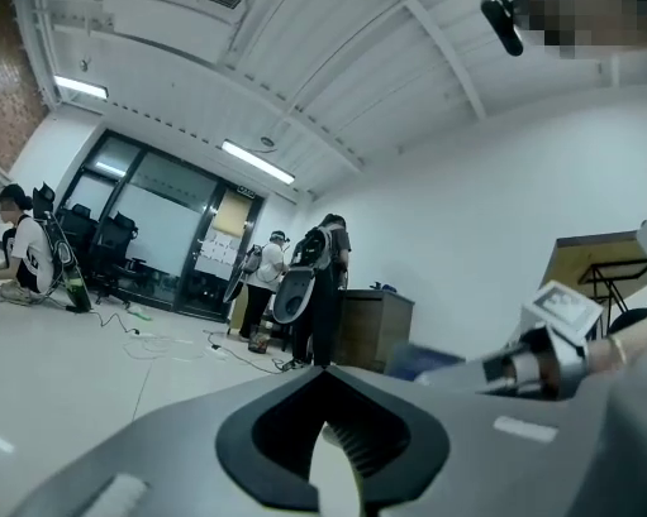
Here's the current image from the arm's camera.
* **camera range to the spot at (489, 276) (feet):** 4
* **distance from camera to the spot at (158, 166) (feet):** 9
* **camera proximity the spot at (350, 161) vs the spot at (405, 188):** spot at (405, 188)
